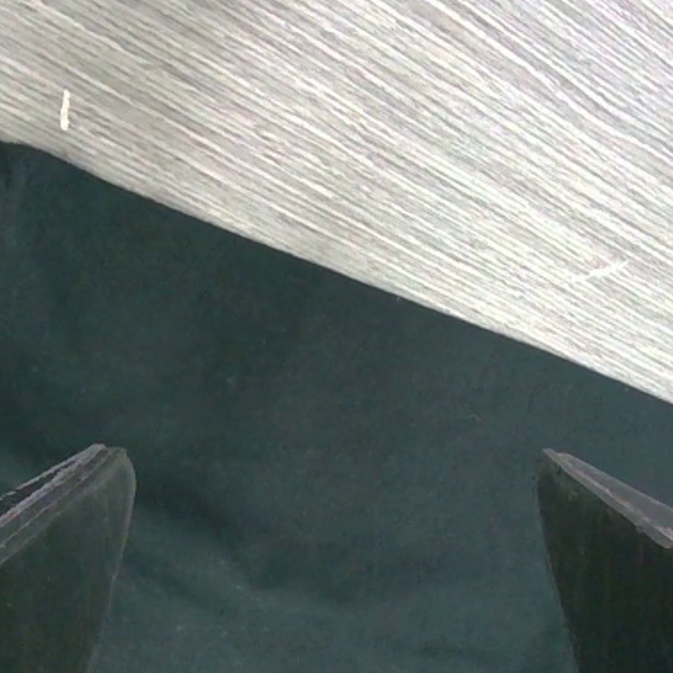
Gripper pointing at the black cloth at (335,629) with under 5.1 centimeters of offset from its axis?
no
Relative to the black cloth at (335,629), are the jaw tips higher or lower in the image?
higher
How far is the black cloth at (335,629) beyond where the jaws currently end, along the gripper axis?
0.3 inches
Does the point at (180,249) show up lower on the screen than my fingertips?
no
